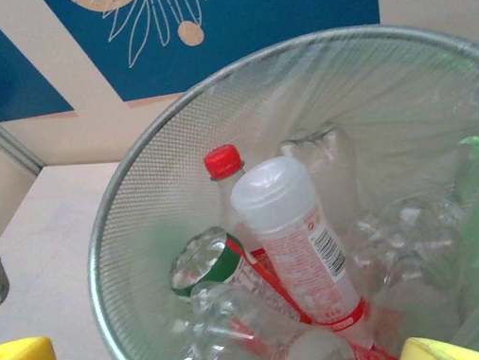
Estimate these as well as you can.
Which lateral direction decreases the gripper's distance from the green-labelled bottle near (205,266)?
Left

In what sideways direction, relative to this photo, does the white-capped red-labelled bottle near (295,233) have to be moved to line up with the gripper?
Left

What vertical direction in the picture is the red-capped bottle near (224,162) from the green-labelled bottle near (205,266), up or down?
Up

